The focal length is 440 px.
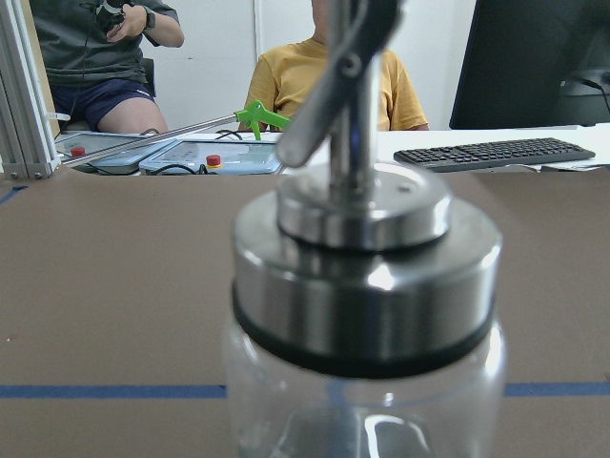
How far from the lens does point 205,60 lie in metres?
2.33

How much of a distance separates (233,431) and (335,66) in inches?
7.75

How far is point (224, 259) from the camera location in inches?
16.14

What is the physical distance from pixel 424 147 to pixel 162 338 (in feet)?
3.00

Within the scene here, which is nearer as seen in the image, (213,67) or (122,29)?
(122,29)

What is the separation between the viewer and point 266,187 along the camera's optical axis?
1.902 feet

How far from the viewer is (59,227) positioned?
47.2cm

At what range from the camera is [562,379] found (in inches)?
10.66

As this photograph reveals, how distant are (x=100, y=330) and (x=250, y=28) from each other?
2255 millimetres

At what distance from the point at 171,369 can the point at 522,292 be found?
0.899ft

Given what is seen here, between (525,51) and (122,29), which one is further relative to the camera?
(122,29)

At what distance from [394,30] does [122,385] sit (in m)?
0.25

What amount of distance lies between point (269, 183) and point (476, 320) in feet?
1.34

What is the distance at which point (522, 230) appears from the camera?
459 mm

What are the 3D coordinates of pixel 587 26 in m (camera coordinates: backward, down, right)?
(-0.656, -0.302, 0.422)

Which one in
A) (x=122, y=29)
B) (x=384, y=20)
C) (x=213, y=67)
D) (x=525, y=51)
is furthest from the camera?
(x=213, y=67)

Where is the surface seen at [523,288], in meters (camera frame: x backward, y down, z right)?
(-0.361, 0.050, 0.178)

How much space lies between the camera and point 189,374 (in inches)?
10.89

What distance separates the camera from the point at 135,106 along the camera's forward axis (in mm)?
1429

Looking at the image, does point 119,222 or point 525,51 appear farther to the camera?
point 525,51

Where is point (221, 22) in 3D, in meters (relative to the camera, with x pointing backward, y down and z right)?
(-2.258, -1.051, -0.433)

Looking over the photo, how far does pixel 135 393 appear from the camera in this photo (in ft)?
0.86

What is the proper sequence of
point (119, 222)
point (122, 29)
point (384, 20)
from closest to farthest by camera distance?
point (384, 20) → point (119, 222) → point (122, 29)
